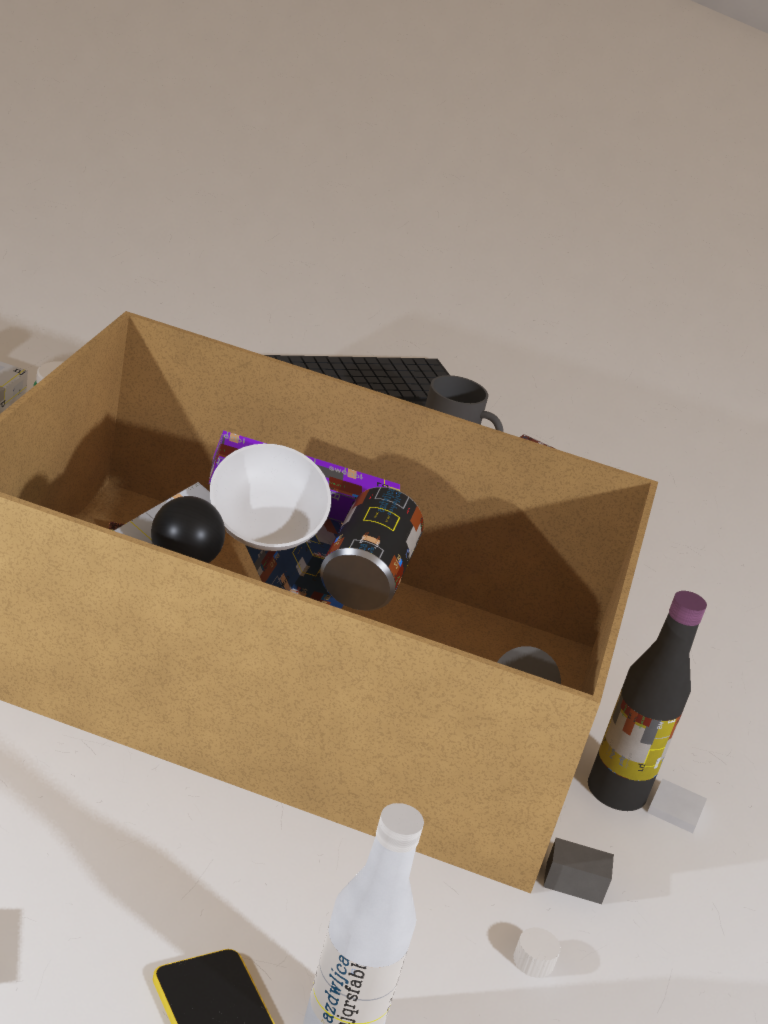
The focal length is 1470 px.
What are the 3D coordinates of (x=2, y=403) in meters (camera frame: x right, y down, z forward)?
(-0.467, -0.133, 1.796)

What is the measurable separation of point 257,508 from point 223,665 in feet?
0.671

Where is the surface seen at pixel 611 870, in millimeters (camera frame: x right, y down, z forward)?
(200, 316, 1292)

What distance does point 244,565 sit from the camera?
1.620 meters

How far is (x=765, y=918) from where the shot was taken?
4.354ft

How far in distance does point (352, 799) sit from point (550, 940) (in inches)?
8.27

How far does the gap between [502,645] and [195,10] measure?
95.57 inches

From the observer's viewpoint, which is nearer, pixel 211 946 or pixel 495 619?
pixel 211 946

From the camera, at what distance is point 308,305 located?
2.237m

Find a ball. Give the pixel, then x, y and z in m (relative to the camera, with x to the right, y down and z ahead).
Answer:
[189, 528], at (-0.172, 0.015, 1.295)

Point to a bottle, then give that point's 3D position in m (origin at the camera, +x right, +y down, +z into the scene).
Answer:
(647, 711), at (0.242, 0.183, 1.348)

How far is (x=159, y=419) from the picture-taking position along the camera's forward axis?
1.642 m

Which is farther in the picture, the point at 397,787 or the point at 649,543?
the point at 649,543

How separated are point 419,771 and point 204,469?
1.744 ft

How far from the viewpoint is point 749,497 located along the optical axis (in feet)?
6.576

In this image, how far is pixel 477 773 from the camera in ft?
4.091

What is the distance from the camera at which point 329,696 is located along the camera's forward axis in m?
1.253

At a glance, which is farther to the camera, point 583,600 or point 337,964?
point 583,600

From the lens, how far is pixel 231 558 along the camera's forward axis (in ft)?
5.335
